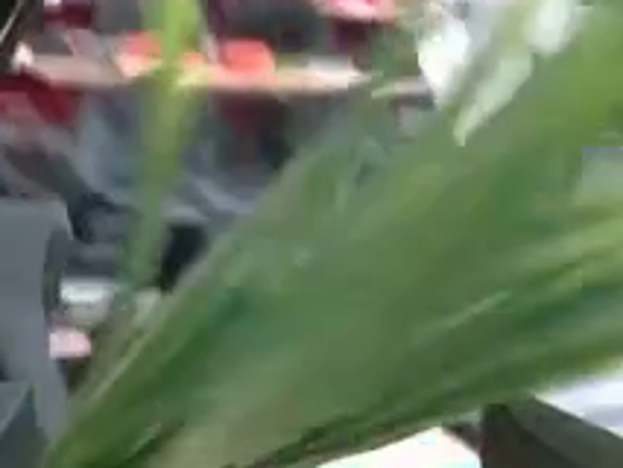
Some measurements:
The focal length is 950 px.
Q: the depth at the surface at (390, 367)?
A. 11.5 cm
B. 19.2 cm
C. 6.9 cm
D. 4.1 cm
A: A. 11.5 cm
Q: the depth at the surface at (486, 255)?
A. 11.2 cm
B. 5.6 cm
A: A. 11.2 cm
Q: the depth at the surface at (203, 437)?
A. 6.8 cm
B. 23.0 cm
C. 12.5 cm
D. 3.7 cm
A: C. 12.5 cm
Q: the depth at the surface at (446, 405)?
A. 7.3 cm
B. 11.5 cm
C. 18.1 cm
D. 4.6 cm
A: B. 11.5 cm
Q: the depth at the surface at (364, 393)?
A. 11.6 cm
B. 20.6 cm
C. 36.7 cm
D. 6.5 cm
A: A. 11.6 cm
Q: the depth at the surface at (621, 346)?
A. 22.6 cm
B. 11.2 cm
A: B. 11.2 cm
